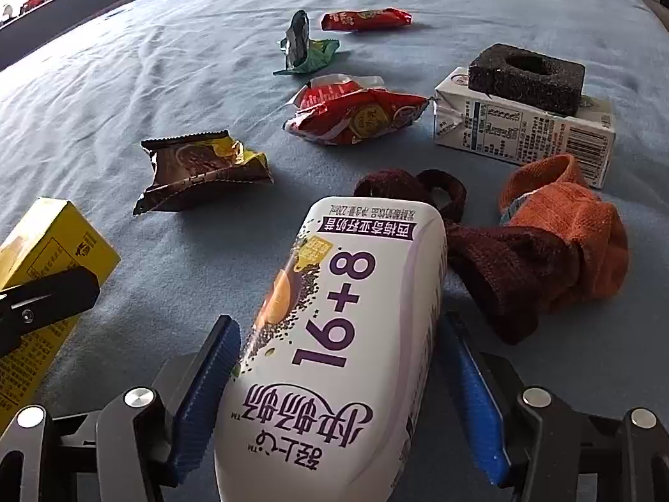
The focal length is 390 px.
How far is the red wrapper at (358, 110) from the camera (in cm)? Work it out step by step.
Actual size ~ 7.1 cm
Edge pixels: (298, 110), (424, 110)
Apparent size = 424 - 298 = 126 px
Distance = focal length * actual size / apparent size = 390 * 7.1 / 126 = 22.0 cm
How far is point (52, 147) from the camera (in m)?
0.344
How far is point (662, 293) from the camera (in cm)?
13.6
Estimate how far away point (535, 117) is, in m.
0.189
